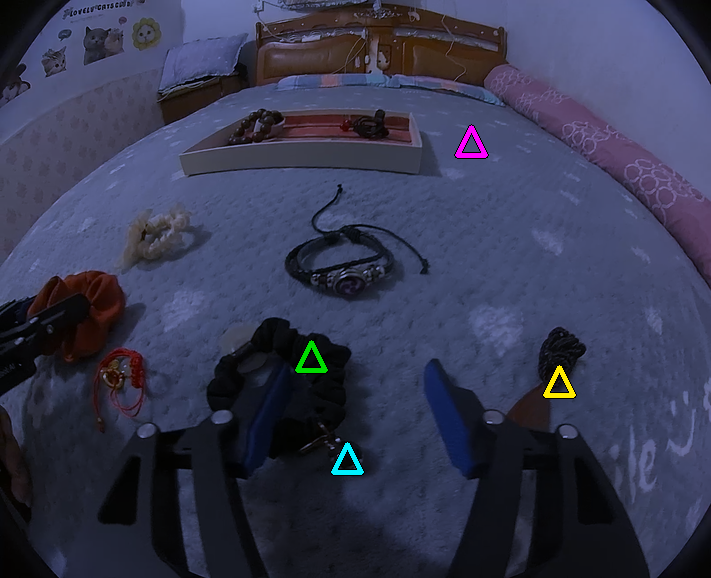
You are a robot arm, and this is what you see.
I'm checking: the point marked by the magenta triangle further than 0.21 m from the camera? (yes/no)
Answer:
Yes
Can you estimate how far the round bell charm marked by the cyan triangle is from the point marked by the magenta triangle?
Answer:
0.519 m
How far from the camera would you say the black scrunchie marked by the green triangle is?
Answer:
0.112 m
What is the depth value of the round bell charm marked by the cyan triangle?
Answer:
0.088 m
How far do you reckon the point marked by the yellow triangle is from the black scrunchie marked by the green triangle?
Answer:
0.125 m
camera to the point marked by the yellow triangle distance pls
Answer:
0.107 m
